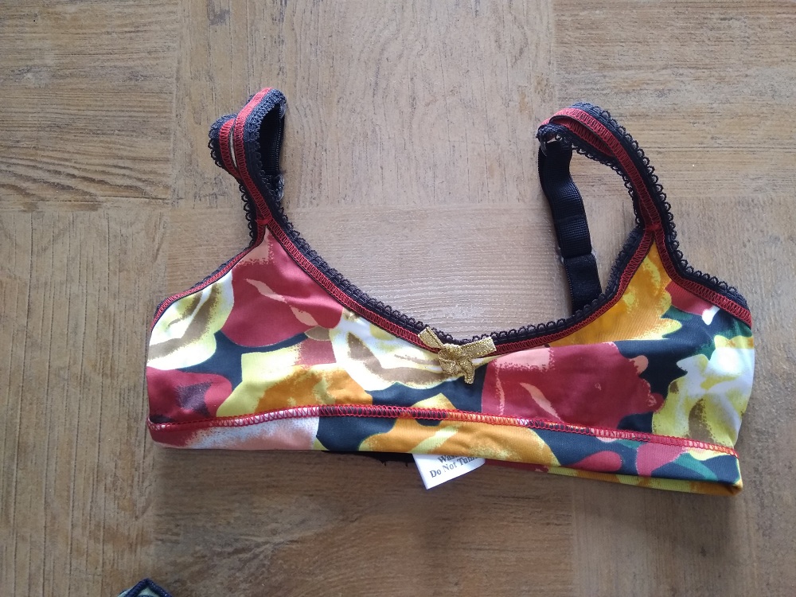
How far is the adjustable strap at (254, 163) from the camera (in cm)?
33.2
